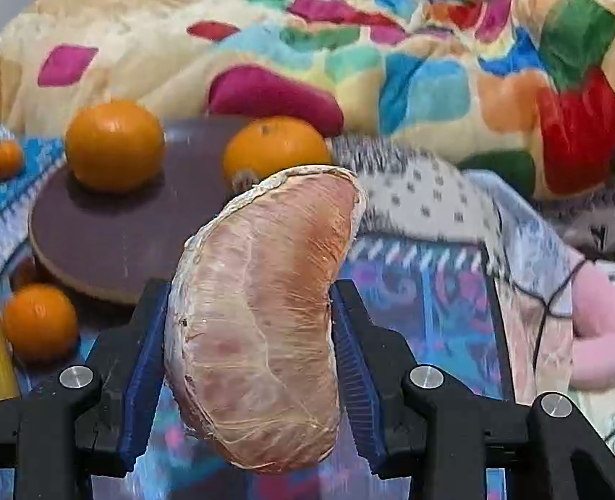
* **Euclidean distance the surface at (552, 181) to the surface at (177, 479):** 0.507 meters.
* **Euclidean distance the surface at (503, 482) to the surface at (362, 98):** 0.443 meters.
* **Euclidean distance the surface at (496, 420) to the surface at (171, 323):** 0.072 meters.
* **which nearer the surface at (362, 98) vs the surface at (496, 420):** The surface at (496, 420).
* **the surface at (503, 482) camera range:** 0.154 meters.
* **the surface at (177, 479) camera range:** 0.153 meters.
